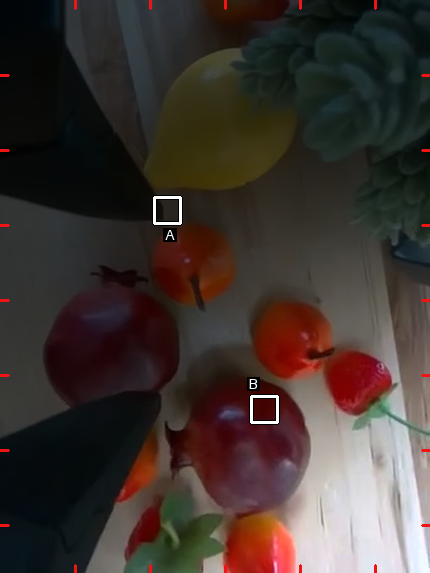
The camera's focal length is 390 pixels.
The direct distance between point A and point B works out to 9 centimetres.
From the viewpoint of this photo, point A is 17 centimetres away.
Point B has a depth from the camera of 14 centimetres.
